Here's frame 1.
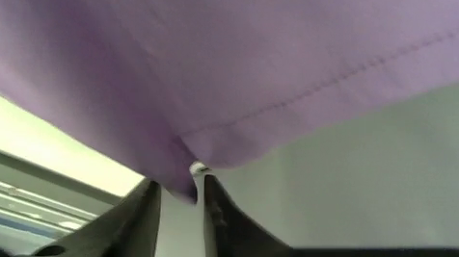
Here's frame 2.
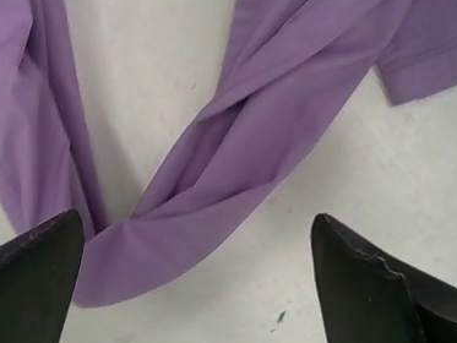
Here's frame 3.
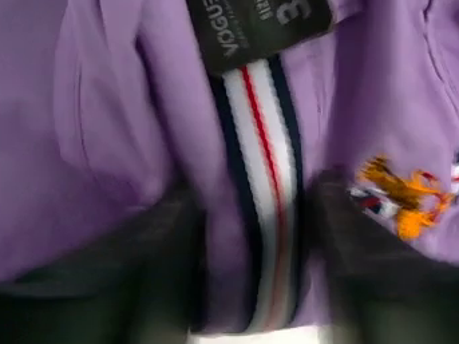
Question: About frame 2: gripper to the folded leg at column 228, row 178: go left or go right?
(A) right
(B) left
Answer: A

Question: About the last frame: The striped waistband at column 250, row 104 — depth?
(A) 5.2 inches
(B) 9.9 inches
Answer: A

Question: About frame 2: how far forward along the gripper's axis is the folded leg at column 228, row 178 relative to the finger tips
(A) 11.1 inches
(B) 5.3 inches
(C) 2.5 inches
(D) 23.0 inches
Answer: C

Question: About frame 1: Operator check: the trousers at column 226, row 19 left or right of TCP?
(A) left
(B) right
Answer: B

